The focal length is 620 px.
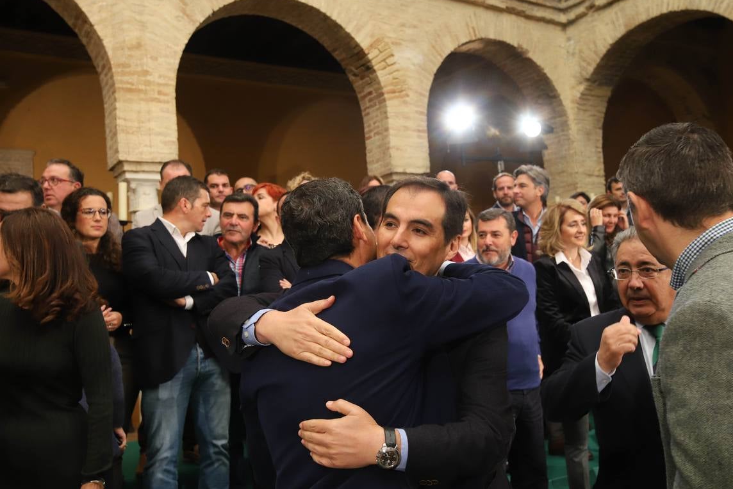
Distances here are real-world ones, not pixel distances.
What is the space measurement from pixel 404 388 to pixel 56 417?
1512 mm

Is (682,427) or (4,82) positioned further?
(4,82)

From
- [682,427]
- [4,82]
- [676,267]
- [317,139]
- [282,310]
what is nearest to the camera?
[682,427]

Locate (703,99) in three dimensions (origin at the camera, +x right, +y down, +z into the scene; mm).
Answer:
(7009, -3006, 12835)

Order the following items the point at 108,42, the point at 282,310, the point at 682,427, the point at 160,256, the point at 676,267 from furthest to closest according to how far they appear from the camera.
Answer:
1. the point at 108,42
2. the point at 160,256
3. the point at 282,310
4. the point at 676,267
5. the point at 682,427

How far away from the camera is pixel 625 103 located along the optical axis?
1397cm

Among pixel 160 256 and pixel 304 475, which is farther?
pixel 160 256

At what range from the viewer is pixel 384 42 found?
837cm

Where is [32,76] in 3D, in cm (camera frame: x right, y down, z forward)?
(-519, -261, 988)

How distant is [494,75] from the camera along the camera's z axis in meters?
13.4

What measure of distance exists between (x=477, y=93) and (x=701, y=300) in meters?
13.1

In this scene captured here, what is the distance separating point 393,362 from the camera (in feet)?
4.49

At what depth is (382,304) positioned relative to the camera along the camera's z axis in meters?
1.35

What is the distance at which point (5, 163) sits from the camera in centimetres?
955

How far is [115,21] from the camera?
6.65m

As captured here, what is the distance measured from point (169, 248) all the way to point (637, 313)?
2521mm

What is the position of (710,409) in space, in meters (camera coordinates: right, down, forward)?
(0.57, 0.27, 1.02)

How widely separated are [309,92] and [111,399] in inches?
416

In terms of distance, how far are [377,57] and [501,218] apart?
5.39m

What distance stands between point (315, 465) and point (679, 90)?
1376 cm

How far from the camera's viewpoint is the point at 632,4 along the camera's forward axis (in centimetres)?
908

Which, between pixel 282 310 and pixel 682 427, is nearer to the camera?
pixel 682 427

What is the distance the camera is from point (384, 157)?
8.43 meters
